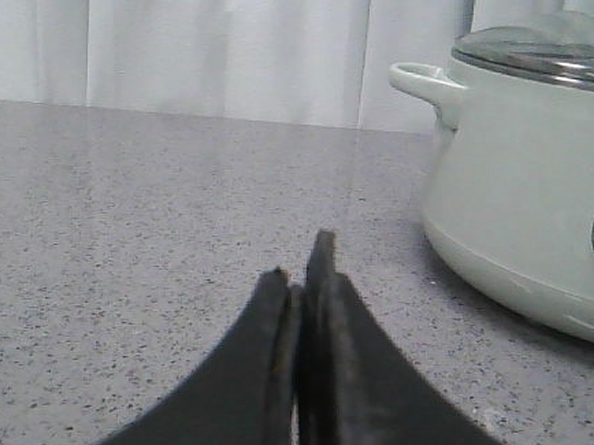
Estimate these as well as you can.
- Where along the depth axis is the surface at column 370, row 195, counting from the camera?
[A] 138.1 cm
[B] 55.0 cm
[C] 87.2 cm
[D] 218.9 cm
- B
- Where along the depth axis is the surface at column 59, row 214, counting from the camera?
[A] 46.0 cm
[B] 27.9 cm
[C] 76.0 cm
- A
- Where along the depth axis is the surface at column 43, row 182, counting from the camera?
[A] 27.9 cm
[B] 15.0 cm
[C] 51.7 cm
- C
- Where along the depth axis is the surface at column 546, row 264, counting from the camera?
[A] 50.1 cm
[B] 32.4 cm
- B
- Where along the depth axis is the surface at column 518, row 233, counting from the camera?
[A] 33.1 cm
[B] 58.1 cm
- A
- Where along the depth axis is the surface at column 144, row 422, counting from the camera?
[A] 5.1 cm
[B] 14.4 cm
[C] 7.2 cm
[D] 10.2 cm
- C
